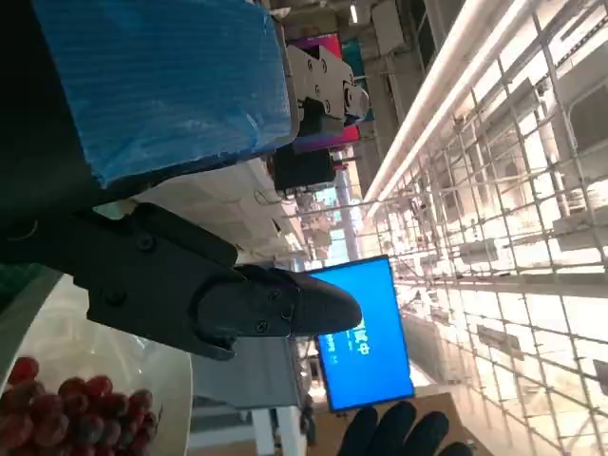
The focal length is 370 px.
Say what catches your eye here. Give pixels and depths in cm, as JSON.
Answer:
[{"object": "plate", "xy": [180, 380], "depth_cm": 38.2}]

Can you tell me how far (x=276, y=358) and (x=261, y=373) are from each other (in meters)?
0.065

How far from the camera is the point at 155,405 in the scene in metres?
0.372

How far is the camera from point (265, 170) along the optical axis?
1936mm

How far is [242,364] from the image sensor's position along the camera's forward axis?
1.069 metres

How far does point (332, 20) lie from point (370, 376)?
463.4cm

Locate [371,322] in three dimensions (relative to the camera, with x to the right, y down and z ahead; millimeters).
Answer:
(250, 332, 1343)

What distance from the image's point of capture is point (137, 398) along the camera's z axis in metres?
0.282

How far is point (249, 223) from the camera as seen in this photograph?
296.5 cm

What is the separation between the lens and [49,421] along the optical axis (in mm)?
220

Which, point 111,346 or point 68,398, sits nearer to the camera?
point 68,398

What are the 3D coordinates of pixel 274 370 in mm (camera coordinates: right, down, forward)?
(-81, 395, 1052)

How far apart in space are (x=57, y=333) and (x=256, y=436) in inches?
42.36

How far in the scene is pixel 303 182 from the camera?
7.013ft

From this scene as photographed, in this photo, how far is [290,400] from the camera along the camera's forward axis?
1.053 meters

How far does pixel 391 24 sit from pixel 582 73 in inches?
98.98

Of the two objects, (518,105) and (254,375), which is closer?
(254,375)

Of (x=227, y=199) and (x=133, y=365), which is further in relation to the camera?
(x=227, y=199)
